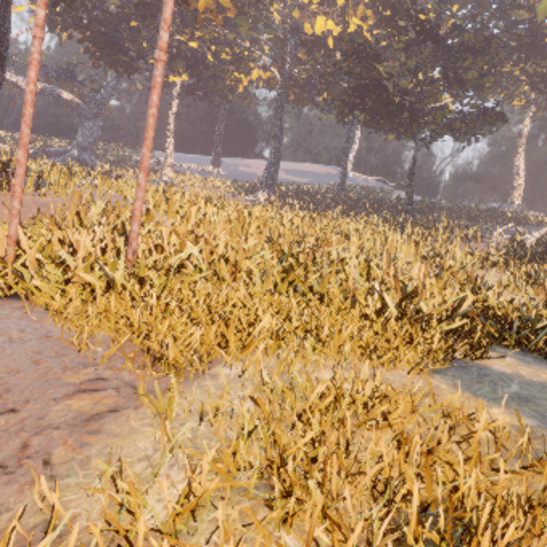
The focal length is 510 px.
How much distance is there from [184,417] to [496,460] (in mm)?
2901

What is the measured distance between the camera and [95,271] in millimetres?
9716

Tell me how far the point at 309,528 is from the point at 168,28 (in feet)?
26.5

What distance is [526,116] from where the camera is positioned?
172 ft

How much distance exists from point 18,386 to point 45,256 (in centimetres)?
466

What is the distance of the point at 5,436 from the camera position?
4.92 metres

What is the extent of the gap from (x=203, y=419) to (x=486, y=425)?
2.80 m

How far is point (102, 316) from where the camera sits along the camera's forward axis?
790cm

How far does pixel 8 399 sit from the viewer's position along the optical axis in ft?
17.9

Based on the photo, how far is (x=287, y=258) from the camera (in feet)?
35.3

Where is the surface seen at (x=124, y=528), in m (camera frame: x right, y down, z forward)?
(-0.87, 1.55, 3.41)

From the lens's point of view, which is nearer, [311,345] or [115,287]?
[311,345]

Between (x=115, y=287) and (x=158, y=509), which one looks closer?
(x=158, y=509)

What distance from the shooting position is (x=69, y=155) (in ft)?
211

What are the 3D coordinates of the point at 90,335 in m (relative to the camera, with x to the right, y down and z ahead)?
(-2.27, 0.78, 7.17)

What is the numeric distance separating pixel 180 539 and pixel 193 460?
866mm

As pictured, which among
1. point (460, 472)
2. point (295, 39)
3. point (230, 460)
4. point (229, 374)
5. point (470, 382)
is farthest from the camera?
point (295, 39)

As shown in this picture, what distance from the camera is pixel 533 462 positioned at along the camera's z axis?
453cm

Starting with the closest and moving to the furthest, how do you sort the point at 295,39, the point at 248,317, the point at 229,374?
the point at 229,374 < the point at 248,317 < the point at 295,39

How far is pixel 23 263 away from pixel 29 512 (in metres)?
6.72

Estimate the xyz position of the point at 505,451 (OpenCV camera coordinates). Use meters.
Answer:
(2.24, 1.70, 4.69)

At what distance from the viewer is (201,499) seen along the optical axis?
3545mm

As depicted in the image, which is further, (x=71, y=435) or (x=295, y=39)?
(x=295, y=39)
